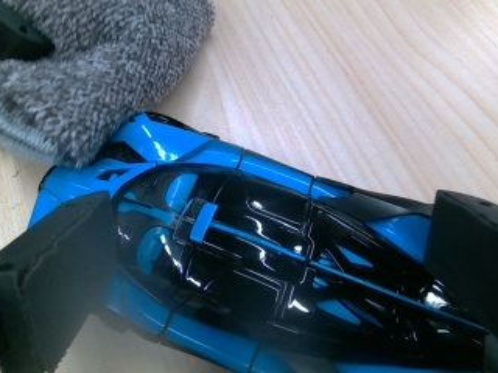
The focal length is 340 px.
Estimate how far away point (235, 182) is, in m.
0.101
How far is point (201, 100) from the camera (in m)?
0.151
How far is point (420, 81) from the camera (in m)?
0.155
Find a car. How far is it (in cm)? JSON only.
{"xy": [273, 254], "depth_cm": 8.6}
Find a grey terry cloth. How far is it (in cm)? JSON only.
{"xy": [49, 104], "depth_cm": 11.0}
